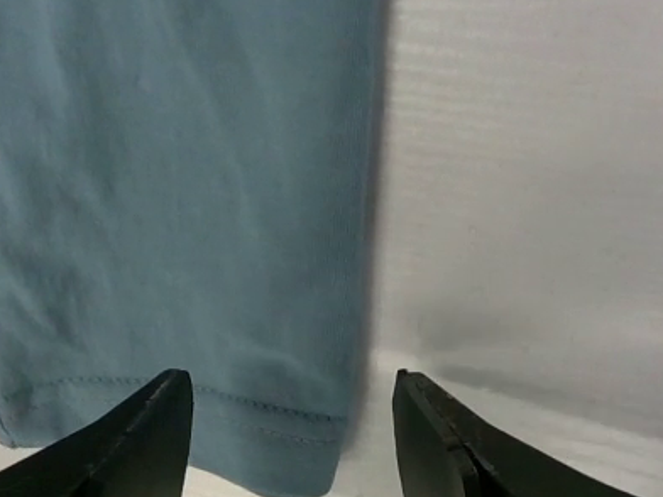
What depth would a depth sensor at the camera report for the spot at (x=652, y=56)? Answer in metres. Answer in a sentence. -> The z-distance from the camera to the spot at (x=652, y=56) is 0.123 meters.
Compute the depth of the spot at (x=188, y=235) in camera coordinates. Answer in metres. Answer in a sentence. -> The spot at (x=188, y=235) sits 0.166 meters from the camera.
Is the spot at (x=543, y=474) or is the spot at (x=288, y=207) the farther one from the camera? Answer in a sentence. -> Of the spot at (x=543, y=474) and the spot at (x=288, y=207), the camera is farther from the spot at (x=288, y=207).
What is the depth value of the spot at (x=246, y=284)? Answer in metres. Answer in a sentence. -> The distance from the camera to the spot at (x=246, y=284) is 0.165 meters.
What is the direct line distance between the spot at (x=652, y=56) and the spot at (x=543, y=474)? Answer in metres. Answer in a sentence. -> The Euclidean distance from the spot at (x=652, y=56) to the spot at (x=543, y=474) measures 0.079 meters.
